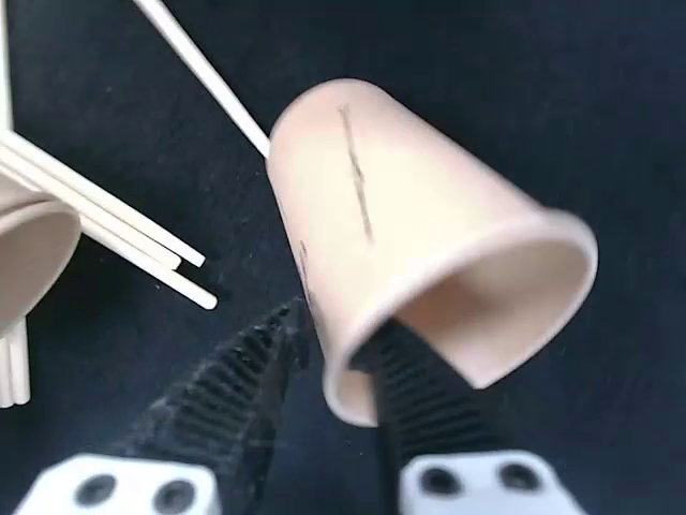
Q1. Find the depth of the spot at (512, 44).
A1. I'd estimate 20cm.

Q2. distance from camera to the spot at (629, 43)?
A2. I'd say 21cm.

Q3. Camera distance of the spot at (90, 81)?
A3. It's 18cm away.

Q4. Estimate the true distance between the spot at (63, 355) and the spot at (512, 44).
A4. Roughly 22cm in a straight line.

Q5. Give me the range from the camera to the spot at (63, 355).
A5. I'd say 19cm.

